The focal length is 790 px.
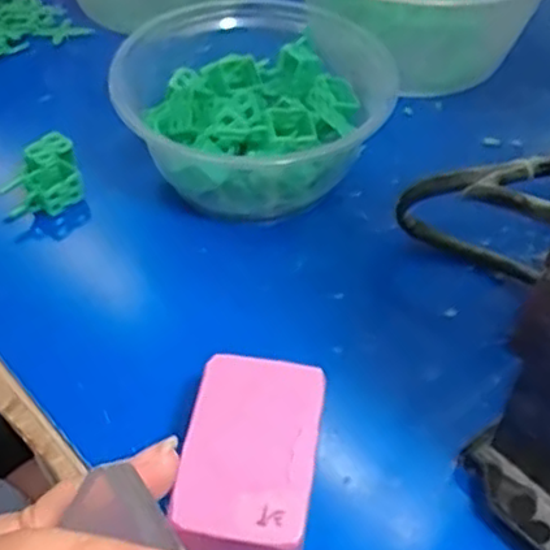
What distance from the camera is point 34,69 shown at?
475 mm

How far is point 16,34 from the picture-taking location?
49.3 cm

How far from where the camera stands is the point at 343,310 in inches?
14.09

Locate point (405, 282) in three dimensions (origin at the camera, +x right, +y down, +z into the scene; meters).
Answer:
(0.061, 0.004, 0.370)

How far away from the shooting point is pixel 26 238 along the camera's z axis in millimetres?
398

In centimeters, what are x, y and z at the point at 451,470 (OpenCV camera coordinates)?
(6.8, 7.5, 30.7)

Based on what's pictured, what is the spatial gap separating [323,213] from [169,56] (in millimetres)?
113

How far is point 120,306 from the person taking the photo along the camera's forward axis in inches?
14.71

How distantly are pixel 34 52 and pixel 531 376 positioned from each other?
0.372 meters

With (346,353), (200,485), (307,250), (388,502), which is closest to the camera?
(200,485)

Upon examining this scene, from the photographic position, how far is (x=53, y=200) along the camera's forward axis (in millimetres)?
391

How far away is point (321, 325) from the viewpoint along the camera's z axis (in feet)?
1.154

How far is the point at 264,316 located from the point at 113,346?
0.071m

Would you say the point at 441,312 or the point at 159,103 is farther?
the point at 159,103

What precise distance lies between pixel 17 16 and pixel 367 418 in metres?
0.356

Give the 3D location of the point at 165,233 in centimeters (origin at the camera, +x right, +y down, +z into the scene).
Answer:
(-5.5, -2.1, 39.1)

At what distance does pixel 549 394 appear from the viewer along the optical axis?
0.254 metres

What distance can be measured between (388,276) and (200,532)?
0.162 m

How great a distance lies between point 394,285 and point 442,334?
3.4 cm

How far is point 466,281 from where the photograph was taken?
367 mm

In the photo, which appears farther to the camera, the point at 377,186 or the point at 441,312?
the point at 377,186

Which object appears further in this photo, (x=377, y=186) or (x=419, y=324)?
(x=377, y=186)

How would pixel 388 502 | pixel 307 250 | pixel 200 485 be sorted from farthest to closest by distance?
pixel 307 250 → pixel 388 502 → pixel 200 485
